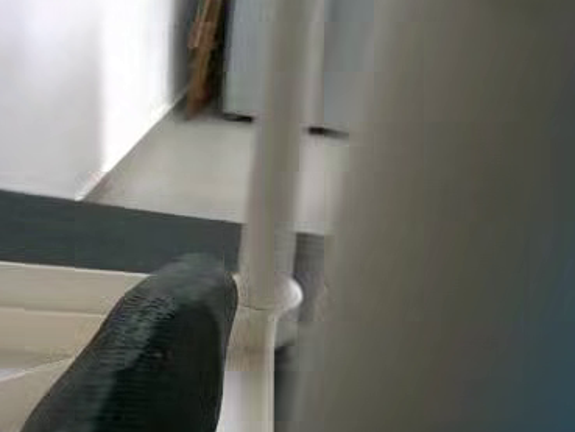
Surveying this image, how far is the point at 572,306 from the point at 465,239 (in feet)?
0.038

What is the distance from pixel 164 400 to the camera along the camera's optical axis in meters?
0.069

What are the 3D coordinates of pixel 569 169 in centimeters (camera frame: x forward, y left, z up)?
(5.0, -2.3, 0.4)

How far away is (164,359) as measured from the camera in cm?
7.2

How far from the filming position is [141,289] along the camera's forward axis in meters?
0.085

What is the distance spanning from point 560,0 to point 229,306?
63 mm

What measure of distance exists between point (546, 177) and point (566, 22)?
0.013m

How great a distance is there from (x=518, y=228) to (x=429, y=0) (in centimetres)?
2.1

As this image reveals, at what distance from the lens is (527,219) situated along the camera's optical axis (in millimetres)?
53

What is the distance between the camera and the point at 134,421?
0.216ft

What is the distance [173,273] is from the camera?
0.303 feet

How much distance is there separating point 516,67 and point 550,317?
2.3 cm

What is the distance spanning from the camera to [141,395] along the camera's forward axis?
68mm

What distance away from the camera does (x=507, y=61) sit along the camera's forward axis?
4.8 centimetres

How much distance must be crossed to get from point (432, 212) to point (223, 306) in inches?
1.66

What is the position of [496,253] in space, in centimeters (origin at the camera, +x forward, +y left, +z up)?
(5.5, -1.9, -0.3)

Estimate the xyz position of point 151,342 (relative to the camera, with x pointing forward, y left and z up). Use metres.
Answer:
(0.074, 0.015, -0.014)

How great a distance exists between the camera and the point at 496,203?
0.175 feet
